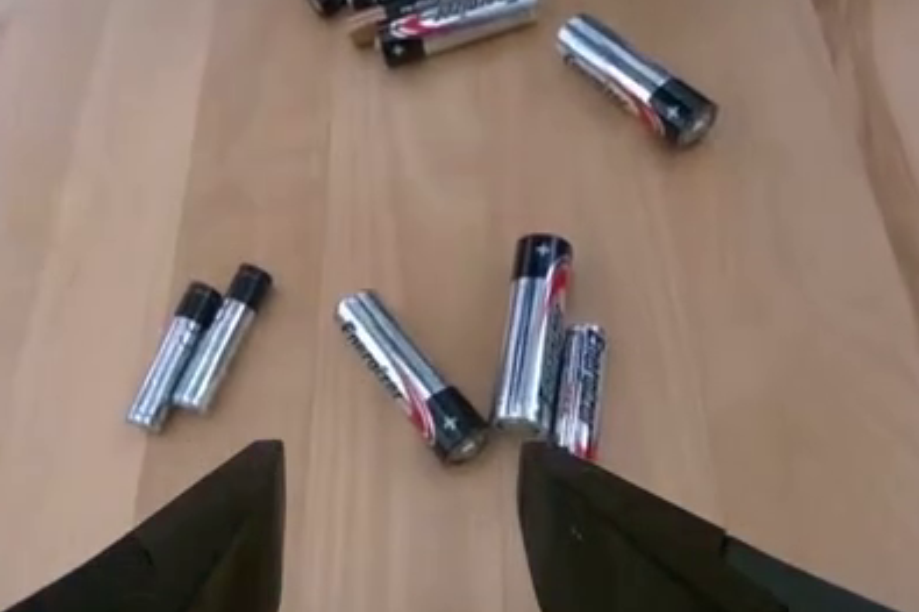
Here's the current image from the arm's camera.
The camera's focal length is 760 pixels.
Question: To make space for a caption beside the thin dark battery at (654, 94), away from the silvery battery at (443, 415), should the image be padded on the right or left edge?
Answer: Right

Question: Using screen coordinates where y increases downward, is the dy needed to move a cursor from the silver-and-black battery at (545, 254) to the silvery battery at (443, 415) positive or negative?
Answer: Positive

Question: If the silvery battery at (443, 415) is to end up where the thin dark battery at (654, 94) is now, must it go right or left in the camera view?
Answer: Right

